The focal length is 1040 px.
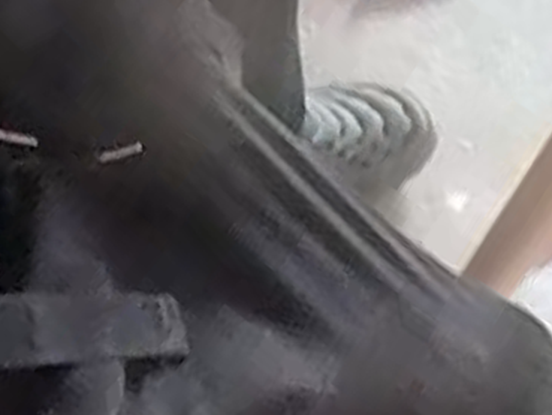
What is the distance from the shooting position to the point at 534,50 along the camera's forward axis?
0.951 meters

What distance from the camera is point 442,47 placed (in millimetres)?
964

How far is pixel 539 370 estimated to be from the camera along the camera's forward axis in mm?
555

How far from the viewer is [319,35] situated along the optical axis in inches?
39.02

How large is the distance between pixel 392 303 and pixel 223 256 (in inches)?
3.56

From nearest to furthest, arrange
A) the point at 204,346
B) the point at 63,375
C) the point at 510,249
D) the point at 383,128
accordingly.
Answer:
the point at 63,375
the point at 204,346
the point at 510,249
the point at 383,128

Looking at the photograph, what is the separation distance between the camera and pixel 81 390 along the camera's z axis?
0.443 metres

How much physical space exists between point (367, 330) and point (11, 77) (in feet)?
0.685

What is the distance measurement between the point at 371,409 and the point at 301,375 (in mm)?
38

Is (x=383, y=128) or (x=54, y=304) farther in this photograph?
(x=383, y=128)

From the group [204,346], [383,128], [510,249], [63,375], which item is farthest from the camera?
[383,128]

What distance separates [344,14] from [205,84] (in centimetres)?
50.3

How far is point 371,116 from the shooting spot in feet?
2.749

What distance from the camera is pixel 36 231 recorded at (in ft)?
1.562

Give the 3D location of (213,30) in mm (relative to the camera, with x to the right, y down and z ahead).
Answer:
(-32, -92, 537)

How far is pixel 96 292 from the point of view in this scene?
0.469m

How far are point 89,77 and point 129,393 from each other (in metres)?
0.150

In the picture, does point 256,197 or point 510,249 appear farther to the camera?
point 510,249

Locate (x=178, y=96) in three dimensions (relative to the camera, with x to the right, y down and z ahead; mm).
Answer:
(-47, -54, 510)

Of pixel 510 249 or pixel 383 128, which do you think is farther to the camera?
pixel 383 128

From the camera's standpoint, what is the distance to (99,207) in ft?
1.613

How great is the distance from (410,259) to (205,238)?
11.5cm

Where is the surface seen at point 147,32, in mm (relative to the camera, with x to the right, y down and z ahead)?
(-63, -86, 507)
